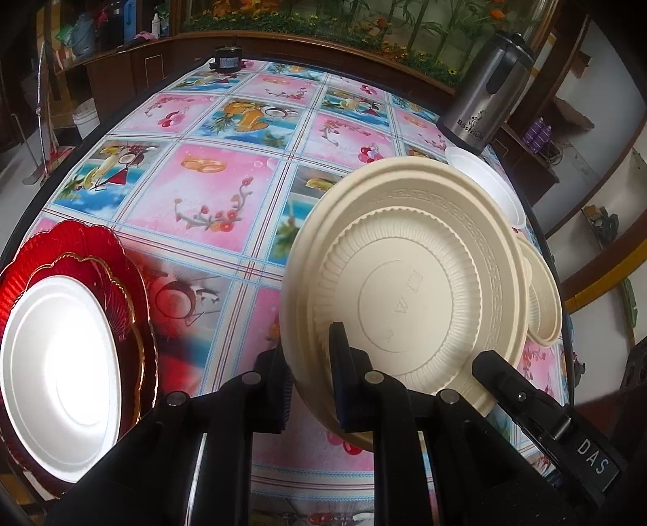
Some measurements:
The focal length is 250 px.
more remote of the tablecloth near column 210, row 190 and the spot at column 341, row 478	the tablecloth near column 210, row 190
distant one of the spot at column 172, row 132, the spot at column 206, row 107	the spot at column 206, row 107
range to the spot at column 264, row 210	22.3 centimeters
